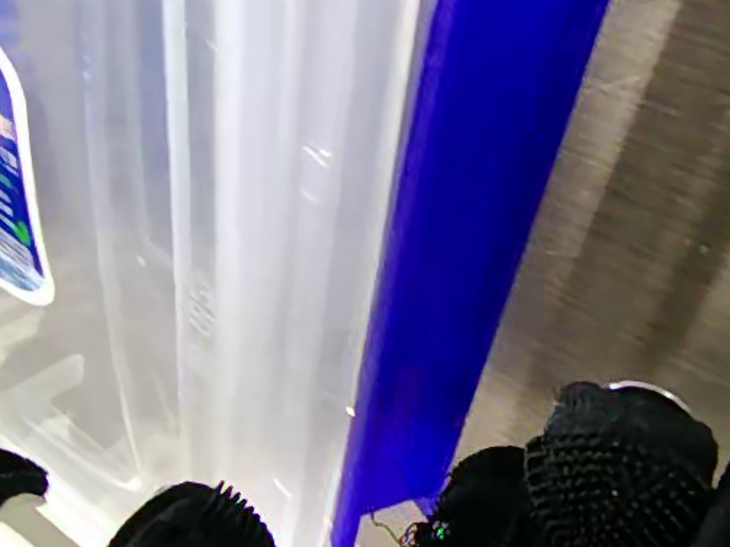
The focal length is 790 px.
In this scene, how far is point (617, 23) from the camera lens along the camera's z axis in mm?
130

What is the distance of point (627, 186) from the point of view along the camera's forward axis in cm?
14.0

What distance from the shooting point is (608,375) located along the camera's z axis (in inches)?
6.19

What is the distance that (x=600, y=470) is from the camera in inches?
4.16

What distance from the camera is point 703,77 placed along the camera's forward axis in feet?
0.406

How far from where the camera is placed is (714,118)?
12.5 cm

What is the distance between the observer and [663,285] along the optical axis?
0.466 feet

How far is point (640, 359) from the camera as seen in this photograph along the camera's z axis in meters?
0.151
